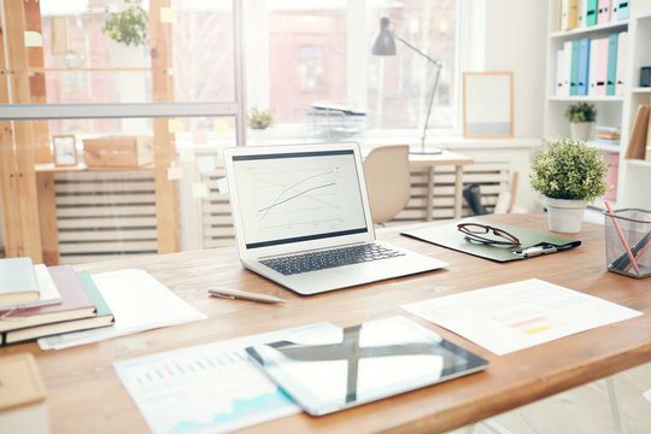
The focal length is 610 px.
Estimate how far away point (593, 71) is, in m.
3.47
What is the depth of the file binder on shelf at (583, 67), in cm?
354.9
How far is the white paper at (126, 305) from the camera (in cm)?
107.4
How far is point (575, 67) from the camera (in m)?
3.64
